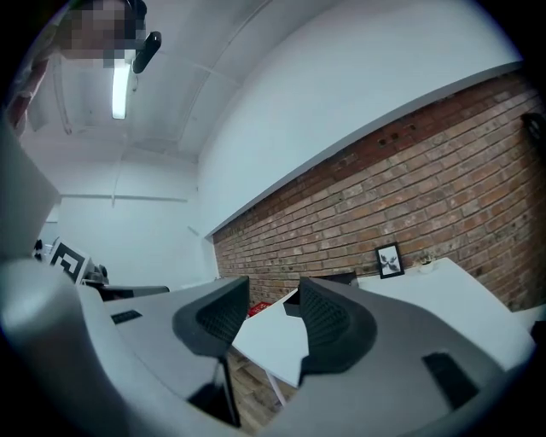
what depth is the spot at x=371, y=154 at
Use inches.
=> roughly 21.1in
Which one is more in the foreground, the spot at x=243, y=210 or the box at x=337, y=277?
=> the box at x=337, y=277
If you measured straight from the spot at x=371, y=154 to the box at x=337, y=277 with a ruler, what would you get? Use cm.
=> roughly 63.8cm
